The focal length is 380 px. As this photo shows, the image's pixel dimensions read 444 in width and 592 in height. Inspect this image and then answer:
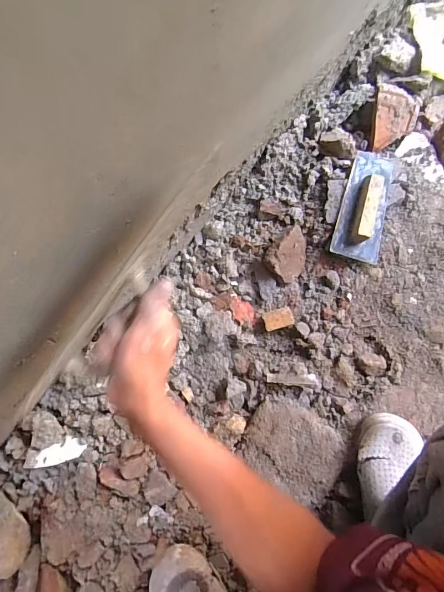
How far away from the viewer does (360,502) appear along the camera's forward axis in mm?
549

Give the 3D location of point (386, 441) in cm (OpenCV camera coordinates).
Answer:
(23.2, 20.5, 53.5)

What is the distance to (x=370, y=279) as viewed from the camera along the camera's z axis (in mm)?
637

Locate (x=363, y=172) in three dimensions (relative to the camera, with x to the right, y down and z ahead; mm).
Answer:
(239, -209, 642)

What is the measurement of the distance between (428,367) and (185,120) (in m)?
0.52

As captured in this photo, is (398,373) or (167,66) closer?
(167,66)

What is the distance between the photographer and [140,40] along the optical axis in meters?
0.26

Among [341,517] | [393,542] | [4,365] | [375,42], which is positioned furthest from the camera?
[375,42]

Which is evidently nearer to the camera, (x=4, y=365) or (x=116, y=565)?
(x=4, y=365)

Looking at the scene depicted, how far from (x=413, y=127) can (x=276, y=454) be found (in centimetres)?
62.8

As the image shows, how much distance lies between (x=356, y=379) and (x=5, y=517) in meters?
0.59

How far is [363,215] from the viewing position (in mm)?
603

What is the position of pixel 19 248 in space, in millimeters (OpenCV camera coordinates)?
(-157, -37, 294)

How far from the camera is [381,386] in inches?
23.60

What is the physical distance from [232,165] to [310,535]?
1.459ft

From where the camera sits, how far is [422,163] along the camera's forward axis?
0.68 metres

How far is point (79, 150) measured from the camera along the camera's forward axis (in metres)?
0.27

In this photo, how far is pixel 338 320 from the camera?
621mm

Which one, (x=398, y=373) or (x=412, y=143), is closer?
(x=398, y=373)

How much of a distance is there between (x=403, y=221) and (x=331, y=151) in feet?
0.56

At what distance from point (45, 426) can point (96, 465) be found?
4.02 inches

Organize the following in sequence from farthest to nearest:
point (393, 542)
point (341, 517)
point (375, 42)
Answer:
point (375, 42) > point (341, 517) > point (393, 542)

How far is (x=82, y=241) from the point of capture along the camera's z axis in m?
0.36
